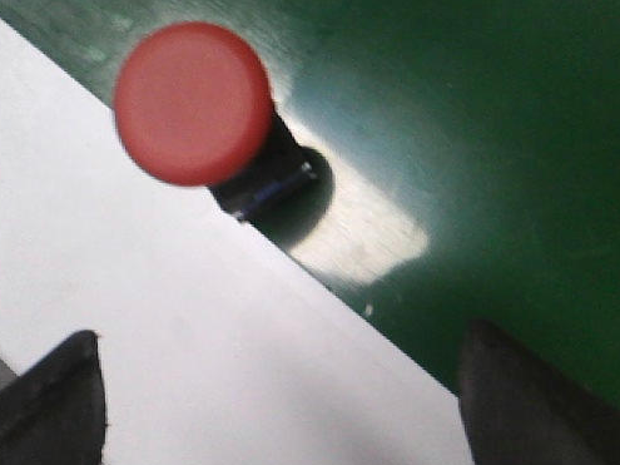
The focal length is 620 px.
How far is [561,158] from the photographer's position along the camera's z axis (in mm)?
200

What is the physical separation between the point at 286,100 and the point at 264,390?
133 mm

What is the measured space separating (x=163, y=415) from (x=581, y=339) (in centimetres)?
17.9

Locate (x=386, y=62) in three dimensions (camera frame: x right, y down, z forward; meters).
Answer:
(0.026, -0.058, 0.209)

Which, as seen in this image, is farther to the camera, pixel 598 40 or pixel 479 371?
pixel 598 40

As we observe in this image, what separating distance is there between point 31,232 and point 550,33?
240 millimetres

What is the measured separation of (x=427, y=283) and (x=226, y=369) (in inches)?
4.59

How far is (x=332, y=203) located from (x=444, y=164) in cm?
3.9

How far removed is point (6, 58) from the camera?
30.3 centimetres

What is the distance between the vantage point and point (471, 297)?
20.2 cm

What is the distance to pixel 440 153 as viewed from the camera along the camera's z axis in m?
0.205

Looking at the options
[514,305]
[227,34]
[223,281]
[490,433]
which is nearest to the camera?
[490,433]

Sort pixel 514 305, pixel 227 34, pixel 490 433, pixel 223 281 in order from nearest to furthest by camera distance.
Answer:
pixel 490 433
pixel 227 34
pixel 514 305
pixel 223 281

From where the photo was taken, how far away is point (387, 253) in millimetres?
206

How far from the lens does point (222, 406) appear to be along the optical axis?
27.9 centimetres

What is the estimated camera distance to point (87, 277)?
0.290 m

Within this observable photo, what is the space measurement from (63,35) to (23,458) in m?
0.187

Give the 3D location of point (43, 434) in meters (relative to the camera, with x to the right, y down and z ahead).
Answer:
(-0.038, 0.028, 0.087)

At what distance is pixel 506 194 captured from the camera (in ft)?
0.661

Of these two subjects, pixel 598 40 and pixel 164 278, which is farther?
pixel 164 278

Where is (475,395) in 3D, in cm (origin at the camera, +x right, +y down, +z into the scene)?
(2.9, 2.8, 11.1)

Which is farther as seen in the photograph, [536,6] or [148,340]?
[148,340]

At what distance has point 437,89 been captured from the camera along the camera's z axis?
0.206 metres
